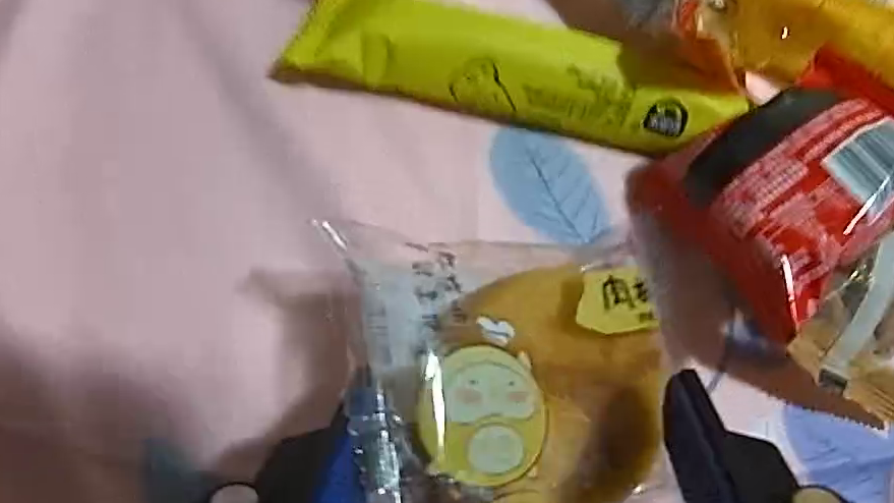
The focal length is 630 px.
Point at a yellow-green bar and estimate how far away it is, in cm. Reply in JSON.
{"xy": [505, 72], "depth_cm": 16.1}
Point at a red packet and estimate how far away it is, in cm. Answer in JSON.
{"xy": [801, 196], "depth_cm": 13.6}
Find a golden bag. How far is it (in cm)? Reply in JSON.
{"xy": [842, 3], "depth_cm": 18.2}
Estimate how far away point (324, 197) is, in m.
0.152
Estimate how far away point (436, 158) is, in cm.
16.4
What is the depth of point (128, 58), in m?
0.151
